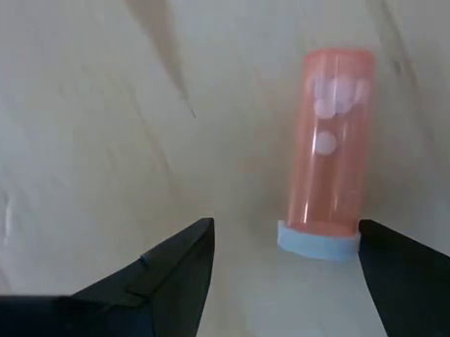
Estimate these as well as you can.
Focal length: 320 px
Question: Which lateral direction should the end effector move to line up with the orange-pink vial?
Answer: Right.

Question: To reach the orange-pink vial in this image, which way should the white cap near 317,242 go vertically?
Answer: Up.

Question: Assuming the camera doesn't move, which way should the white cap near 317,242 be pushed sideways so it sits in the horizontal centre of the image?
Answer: Left.

